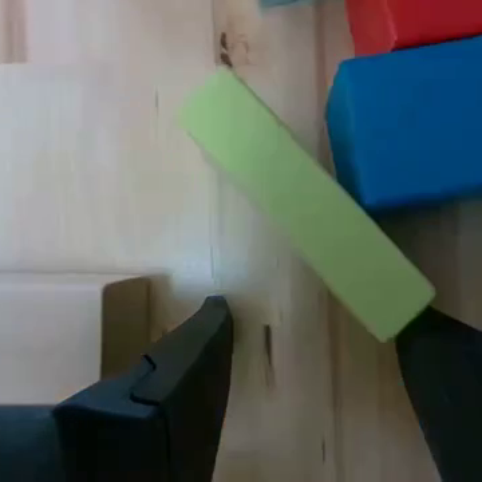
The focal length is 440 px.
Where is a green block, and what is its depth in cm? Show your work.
Pixel: (336, 236)
Edges: (280, 227), (332, 179)
Span in pixels = sqrt((332 - 280)^2 + (227 - 179)^2) = 71 px
Real span: about 1.3 cm
Depth = focal length * real span / span in pixels = 440 * 1.3 / 71 = 8.1 cm
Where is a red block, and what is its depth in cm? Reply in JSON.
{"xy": [392, 24], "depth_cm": 7.7}
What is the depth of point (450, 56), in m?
0.076
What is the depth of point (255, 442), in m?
0.104
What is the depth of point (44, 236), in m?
0.104
